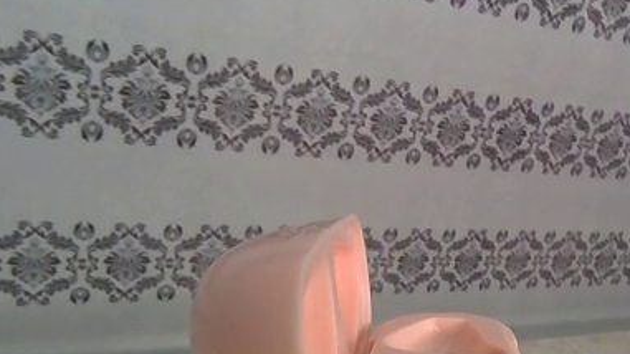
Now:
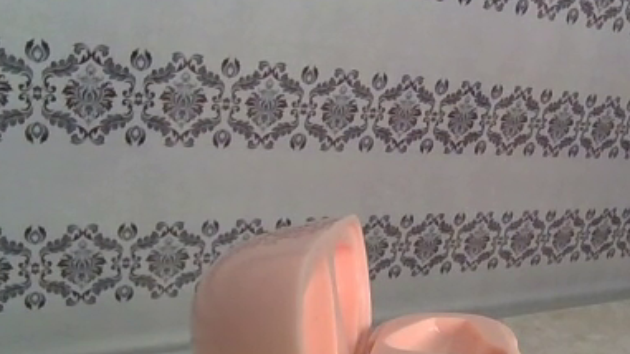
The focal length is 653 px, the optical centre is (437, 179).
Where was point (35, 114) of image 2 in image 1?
[91, 113]
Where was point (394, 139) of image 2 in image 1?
[441, 153]
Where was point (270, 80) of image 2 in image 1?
[321, 88]
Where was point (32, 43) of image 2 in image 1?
[93, 44]
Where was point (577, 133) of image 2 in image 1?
[627, 155]
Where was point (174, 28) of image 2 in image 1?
[230, 34]
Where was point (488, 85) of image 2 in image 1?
[539, 102]
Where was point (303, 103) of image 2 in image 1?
[353, 113]
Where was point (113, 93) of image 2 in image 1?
[167, 95]
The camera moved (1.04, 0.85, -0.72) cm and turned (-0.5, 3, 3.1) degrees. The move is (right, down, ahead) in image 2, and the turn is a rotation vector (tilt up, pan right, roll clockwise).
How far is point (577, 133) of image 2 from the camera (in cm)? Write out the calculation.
Same point in image 1: (627, 155)
Lens distortion: small
With the camera's turn undone = (627, 155) rotated by (0.5, -3, -3.1) degrees = (589, 140)
Disparity in x = 589 - 577 = 12 px
Pixels from centre = 589 - 437 = 152 px
Depth = (focal length * move right - pixels from centre * move ahead) / disparity = (653 * 1.04 - 152 * (-0.72)) / 12 = (679.12 - (-109.44)) / 12 = 788.56 / 12 = 65.7 cm
